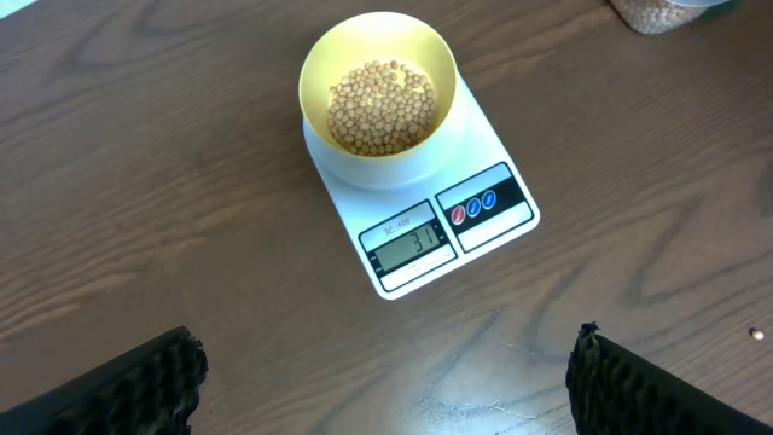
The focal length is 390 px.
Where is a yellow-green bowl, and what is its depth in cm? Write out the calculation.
Position in the image: (319, 70)
Endpoints: (300, 100), (466, 100)
Span in pixels = 466 - 300 = 166 px
True span ≈ 14.0 cm
Depth = focal length × true span / span in pixels = 390 × 14.0 / 166 = 32.9 cm
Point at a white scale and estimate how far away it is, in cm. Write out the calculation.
Position in the image: (490, 138)
Endpoints: (345, 226), (504, 147)
Span in pixels = √((504 - 345)² + (226 - 147)²) = 178 px
True span ≈ 15.1 cm
Depth = focal length × true span / span in pixels = 390 × 15.1 / 178 = 33.1 cm
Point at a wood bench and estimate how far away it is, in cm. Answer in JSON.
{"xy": [144, 181], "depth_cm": 38.1}
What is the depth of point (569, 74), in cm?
36.7
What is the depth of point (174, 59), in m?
0.407
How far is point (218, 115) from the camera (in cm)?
38.9
